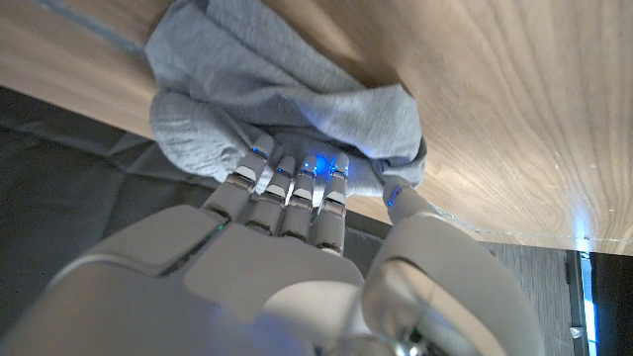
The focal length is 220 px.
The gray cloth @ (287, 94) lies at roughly 5.0 inches from the camera.
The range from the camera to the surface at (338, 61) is 5.5 inches.
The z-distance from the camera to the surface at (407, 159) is 5.7 inches.
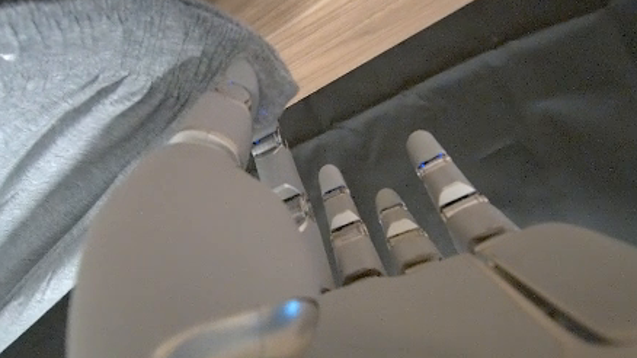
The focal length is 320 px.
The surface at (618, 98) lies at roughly 14.5 inches from the camera.
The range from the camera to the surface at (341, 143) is 15.8 inches.
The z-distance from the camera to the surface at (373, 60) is 15.8 inches.
